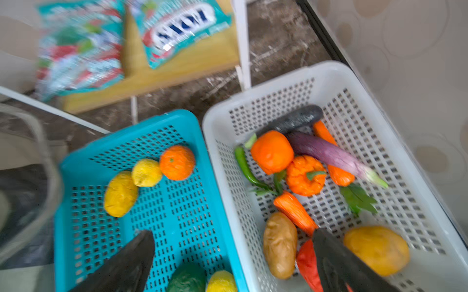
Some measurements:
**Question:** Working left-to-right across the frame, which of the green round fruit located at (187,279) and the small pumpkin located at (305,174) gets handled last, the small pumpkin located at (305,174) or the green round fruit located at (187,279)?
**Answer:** the small pumpkin

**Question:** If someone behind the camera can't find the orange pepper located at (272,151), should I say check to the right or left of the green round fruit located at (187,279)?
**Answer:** right

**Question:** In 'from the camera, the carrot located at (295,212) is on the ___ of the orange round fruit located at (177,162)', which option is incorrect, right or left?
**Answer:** left

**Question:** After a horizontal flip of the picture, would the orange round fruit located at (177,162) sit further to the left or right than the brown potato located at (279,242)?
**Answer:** right

